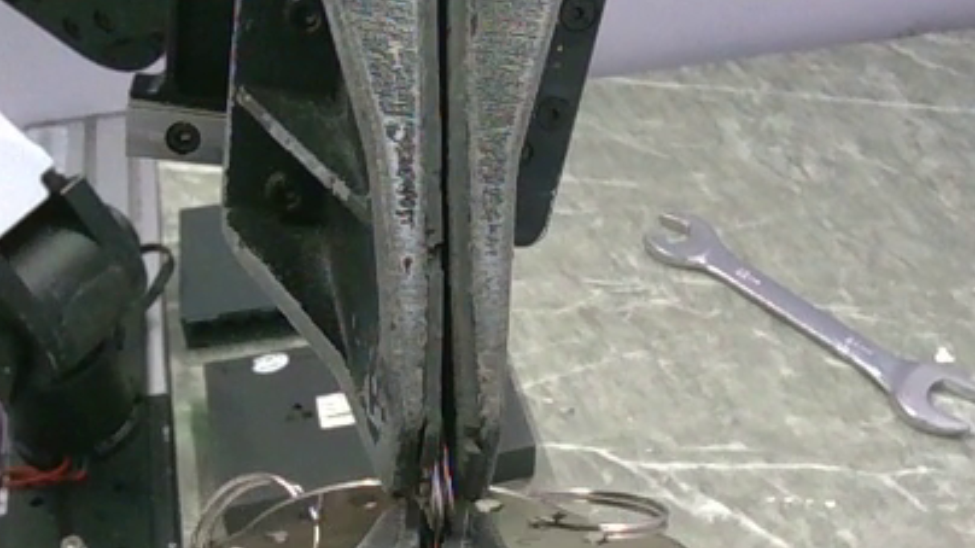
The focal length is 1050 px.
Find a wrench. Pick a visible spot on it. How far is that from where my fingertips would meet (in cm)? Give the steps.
Where the fingertips would meet: pixel (441, 535), depth ≈ 14.9 cm
Wrench: pixel (693, 249), depth ≈ 65.4 cm
Forward = object depth - fingertip depth = 65.4 - 14.9 = 50.5 cm
Right of the fingertips ≈ 13.8 cm
Down from the fingertips ≈ -11.4 cm
Distance = √(forward² + right² + down²) = √(50.5² + 13.8² + (-11.4)²) = 53.6 cm
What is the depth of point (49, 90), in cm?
73.8
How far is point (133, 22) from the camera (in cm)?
26.6
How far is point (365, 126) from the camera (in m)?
0.13
